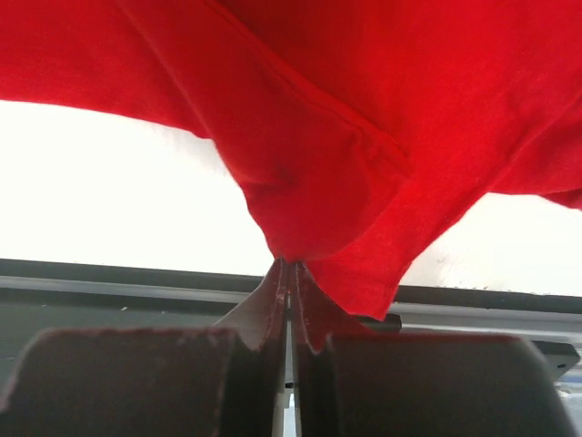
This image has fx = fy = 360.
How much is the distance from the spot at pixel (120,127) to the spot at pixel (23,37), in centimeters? 4.0
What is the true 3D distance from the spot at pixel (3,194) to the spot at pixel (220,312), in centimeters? 13.1
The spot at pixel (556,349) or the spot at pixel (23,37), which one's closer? spot at pixel (23,37)
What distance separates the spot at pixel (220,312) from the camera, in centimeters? 22.9
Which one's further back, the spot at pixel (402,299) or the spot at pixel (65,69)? spot at pixel (402,299)
